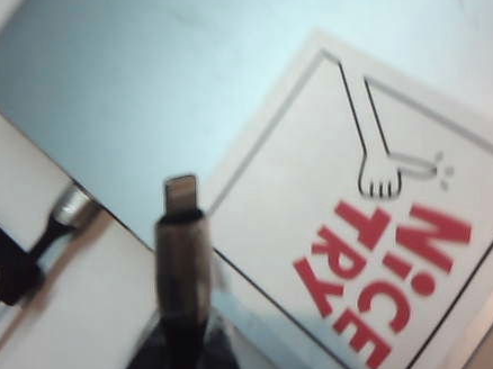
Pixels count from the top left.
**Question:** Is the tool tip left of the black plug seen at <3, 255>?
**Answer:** Nope

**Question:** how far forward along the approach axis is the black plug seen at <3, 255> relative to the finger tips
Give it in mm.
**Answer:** Approximately 100 mm.

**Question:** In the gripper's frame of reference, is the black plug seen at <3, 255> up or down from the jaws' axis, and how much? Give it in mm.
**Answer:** Down by 72 mm.

